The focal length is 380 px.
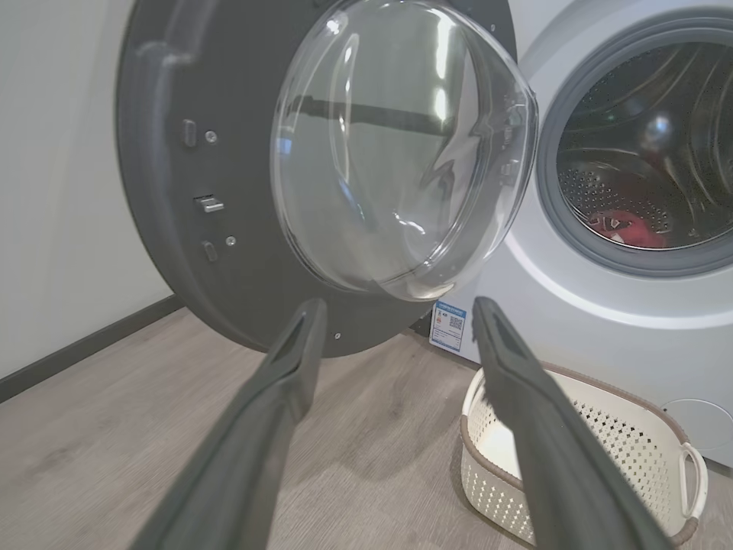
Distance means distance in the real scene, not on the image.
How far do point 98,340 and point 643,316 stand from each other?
1124 millimetres

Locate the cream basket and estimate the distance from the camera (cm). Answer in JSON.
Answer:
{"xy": [633, 451], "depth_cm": 54.9}

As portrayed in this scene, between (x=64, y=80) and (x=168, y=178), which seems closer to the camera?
(x=168, y=178)

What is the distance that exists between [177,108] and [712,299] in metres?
0.67

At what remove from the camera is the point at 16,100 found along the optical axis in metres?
0.65

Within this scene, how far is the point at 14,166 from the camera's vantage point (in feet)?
2.27

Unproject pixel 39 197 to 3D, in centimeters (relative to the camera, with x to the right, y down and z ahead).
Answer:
(-60.6, -14.4, 73.9)

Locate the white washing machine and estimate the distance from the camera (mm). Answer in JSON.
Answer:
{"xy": [657, 328], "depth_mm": 525}

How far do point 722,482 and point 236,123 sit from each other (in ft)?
2.87

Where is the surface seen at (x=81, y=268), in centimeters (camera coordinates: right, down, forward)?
(-59.9, -1.4, 84.5)

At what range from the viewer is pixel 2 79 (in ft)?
2.06

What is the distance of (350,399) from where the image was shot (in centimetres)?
77.0

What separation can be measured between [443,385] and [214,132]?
0.66 meters

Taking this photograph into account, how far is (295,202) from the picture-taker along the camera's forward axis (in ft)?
1.04

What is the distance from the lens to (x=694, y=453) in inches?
17.00

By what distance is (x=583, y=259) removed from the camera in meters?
0.56

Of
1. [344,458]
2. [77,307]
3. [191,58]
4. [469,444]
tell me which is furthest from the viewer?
[77,307]

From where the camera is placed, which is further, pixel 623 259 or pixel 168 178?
pixel 623 259

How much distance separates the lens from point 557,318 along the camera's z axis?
2.033 ft
